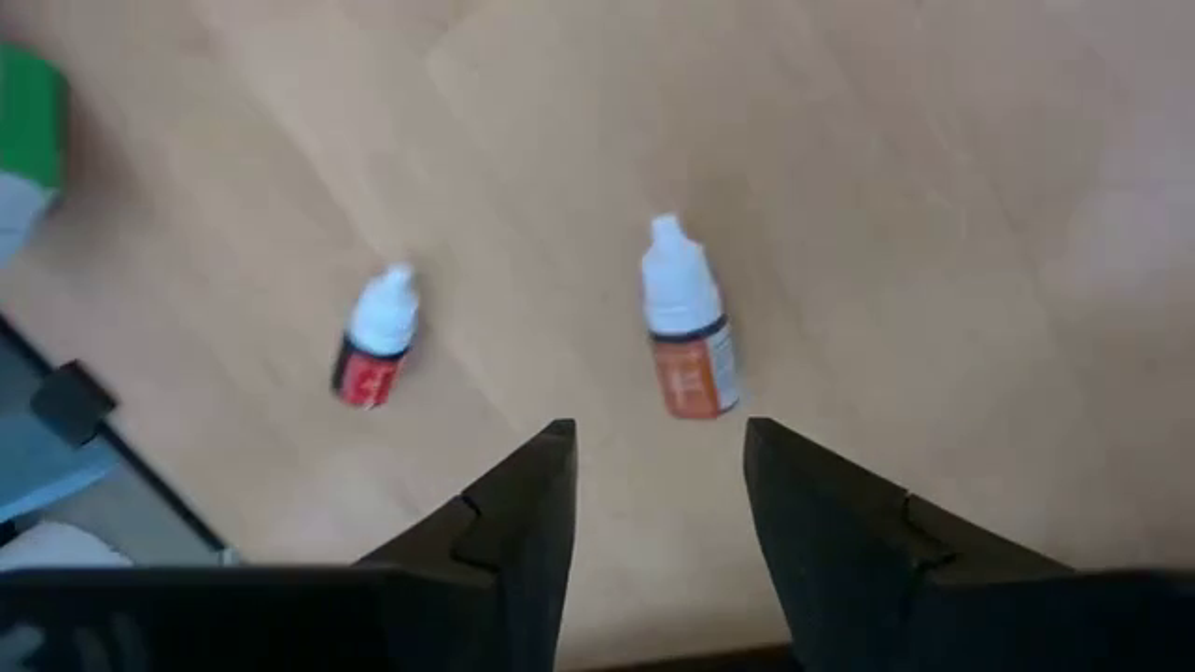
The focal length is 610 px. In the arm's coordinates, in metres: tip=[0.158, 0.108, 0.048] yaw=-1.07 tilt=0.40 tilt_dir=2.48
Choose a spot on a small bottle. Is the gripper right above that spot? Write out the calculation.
Small bottle: at (682, 301)
Spot straight below the gripper: (700, 353)
Error right in the picture ≈ -0.004 m
Error up in the picture ≈ 0.013 m
Picture right, in the arm's axes = (cos(yaw), sin(yaw)) = (cos(-1.07), sin(-1.07)) = (0.480, -0.877)
Picture up, in the arm's axes = (-sin(yaw), cos(yaw)) = (0.877, 0.480)
Move = error right × picture right + error up × picture up = -0.004 × (0.480, -0.877) + 0.013 × (0.877, 0.480) = (0.009, 0.010) m
Target = tip + move = (0.158, 0.108) + (0.009, 0.010) = (0.167, 0.118) m
Length of the move = √(0.009² + 0.010²) = 0.013 m
Lined up (within 0.02 m)? 0.013 < 0.02, so yes
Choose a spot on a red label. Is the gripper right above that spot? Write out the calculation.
Red label: at (370, 374)
Spot straight below the gripper: (700, 353)
Error right in the picture ≈ -0.095 m
Error up in the picture ≈ -0.026 m
Picture right, in the arm's axes = (cos(yaw), sin(yaw)) = (cos(-1.07), sin(-1.07)) = (0.480, -0.877)
Picture up, in the arm's axes = (-sin(yaw), cos(yaw)) = (0.877, 0.480)
Move = error right × picture right + error up × picture up = -0.095 × (0.480, -0.877) + (-0.026) × (0.877, 0.480) = (-0.068, 0.071) m
Target = tip + move = (0.158, 0.108) + (-0.068, 0.071) = (0.090, 0.179) m
Length of the move = √((-0.068)² + 0.071²) = 0.098 m
Lined up (within 0.02 m)? 0.098 ≥ 0.02, so no
